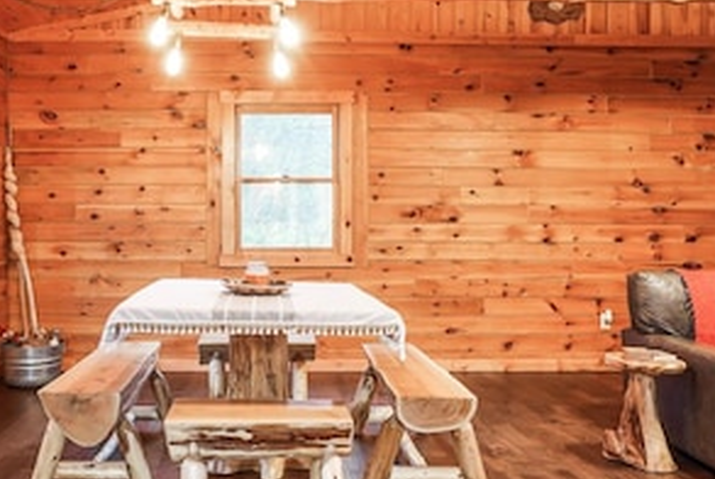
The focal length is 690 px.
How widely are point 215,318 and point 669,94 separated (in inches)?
179

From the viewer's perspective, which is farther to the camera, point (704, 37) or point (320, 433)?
point (704, 37)

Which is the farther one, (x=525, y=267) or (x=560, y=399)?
(x=525, y=267)

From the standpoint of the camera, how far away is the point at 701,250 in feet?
19.0

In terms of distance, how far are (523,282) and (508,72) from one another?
1601 mm

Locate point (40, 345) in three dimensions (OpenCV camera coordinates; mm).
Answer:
(-2181, 727, 4476)

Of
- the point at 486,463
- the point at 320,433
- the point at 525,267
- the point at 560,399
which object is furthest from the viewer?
the point at 525,267

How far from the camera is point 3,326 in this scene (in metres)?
4.85

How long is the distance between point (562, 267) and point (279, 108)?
2.49m

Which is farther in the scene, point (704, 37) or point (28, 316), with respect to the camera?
point (704, 37)

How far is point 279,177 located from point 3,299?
2264 mm

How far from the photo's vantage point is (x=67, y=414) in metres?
2.35

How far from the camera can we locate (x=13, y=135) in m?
4.88

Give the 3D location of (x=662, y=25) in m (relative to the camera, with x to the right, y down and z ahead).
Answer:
(2.24, -1.61, 5.64)

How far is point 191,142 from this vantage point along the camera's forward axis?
16.7ft

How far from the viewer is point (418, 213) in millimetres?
5391

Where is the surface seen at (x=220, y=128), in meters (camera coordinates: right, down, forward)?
(-1.05, -0.84, 5.14)

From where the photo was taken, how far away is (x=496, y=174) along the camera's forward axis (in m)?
5.50

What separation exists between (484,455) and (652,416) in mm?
773

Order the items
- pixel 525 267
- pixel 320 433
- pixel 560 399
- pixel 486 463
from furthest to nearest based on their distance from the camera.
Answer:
pixel 525 267 → pixel 560 399 → pixel 486 463 → pixel 320 433

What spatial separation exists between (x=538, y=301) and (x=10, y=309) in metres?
4.03

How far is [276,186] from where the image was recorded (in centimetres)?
528

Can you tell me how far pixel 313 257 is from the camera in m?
5.26
